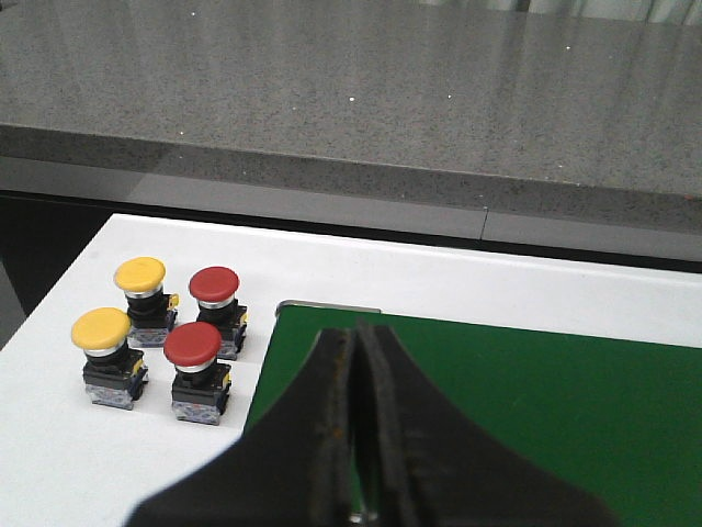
- camera-nearest of the white tabletop @ (65, 440) and the point at (433, 155): white tabletop @ (65, 440)
- the point at (655, 304) camera depth (cm): 52.7
- extra camera distance the point at (29, 118) compared to the point at (155, 388) (cm): 15.1
- depth order the point at (143, 293) vs the point at (434, 194) - farther: point at (434, 194)
- depth reading for the point at (567, 339) (cm): 39.1
- spatial distance the point at (434, 194) to the white tabletop @ (65, 440) (cm): 38.1
